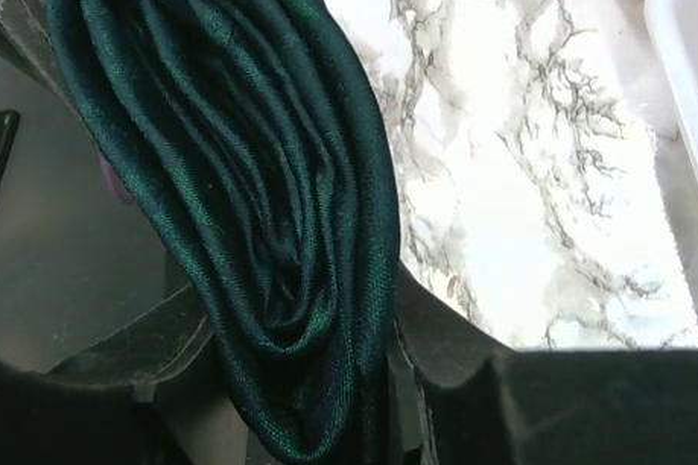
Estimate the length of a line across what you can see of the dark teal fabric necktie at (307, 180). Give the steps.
True span ≈ 3.7 cm
Opposite edges: (171, 250), (386, 140)
Span in pixels = √((386 - 171)² + (250 - 140)²) = 242 px
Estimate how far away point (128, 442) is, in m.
0.051
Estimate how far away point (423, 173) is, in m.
0.455
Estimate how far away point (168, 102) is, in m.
0.102
